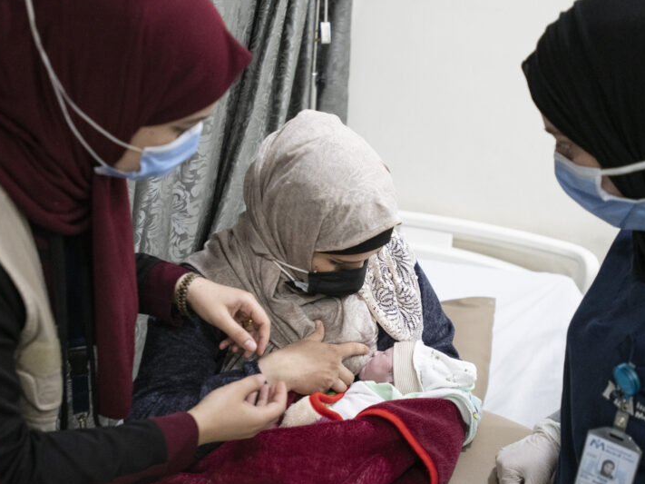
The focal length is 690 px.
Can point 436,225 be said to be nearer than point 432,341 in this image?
No

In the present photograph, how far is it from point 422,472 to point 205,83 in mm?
896

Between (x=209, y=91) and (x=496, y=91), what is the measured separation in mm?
2296

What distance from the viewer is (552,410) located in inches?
79.5

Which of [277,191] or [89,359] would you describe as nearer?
[89,359]

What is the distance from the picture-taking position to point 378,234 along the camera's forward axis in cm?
158

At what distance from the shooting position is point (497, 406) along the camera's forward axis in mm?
2006

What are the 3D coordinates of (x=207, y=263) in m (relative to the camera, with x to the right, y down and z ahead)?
(-0.27, 0.05, 1.66)

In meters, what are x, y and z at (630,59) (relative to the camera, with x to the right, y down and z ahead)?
(0.45, -0.27, 1.00)

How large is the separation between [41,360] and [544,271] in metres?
2.69

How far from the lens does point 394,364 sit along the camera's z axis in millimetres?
1627

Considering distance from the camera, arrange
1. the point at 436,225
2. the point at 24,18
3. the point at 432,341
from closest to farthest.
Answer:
the point at 24,18, the point at 432,341, the point at 436,225

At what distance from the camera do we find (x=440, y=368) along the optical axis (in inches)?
64.1

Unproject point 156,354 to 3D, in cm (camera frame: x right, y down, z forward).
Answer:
(-36, 25, 151)

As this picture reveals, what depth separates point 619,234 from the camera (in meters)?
1.31

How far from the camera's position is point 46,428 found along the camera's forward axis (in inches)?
41.1

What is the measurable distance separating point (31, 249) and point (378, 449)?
76 centimetres

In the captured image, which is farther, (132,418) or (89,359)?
(132,418)

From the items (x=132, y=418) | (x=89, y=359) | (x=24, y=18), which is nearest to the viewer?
(x=24, y=18)

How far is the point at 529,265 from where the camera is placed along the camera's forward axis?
10.7 ft

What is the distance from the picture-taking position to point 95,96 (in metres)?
0.96

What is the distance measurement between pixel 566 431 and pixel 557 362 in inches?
39.8

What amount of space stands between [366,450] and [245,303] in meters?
0.38
